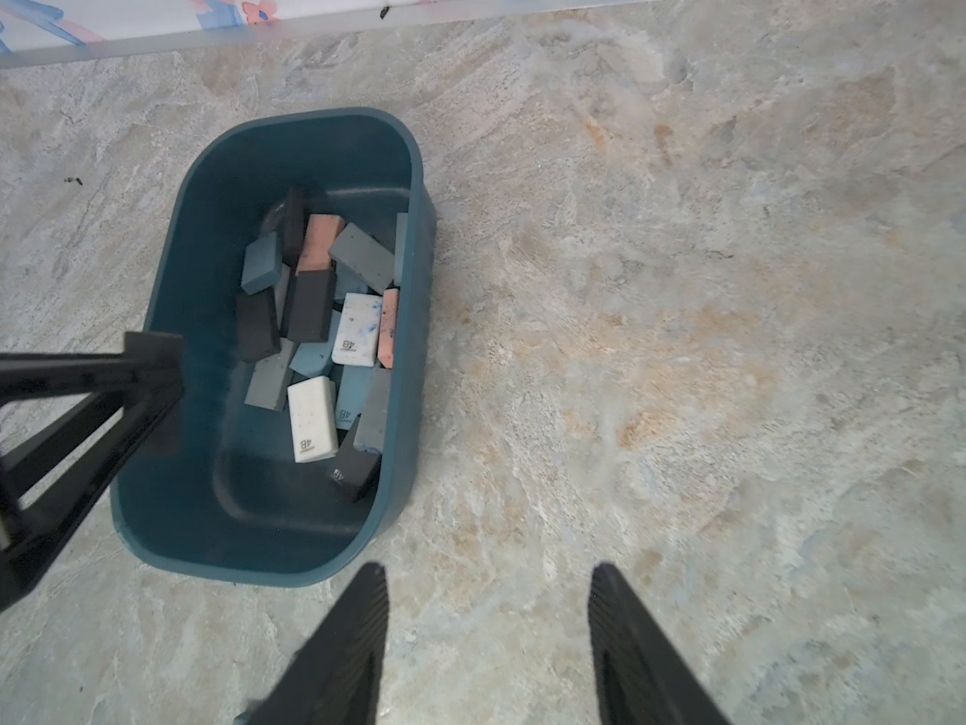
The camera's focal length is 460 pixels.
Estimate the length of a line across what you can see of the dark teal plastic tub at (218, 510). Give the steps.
Actual size ≈ 24.4 cm
Opposite edges: (243, 582), (339, 109)
Size in pixels = √((339 - 243)² + (582 - 109)²) = 483 px
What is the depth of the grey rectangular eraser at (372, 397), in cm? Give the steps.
Actual size ≈ 4.5 cm
Opposite edges: (366, 451), (376, 368)
Size in pixels = √((376 - 366)² + (451 - 368)²) = 84 px
Depth = focal length × actual size / size in pixels = 460 × 4.5 / 84 = 24.6 cm
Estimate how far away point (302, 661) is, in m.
0.069
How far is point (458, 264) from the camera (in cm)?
30.8
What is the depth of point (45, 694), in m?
0.293
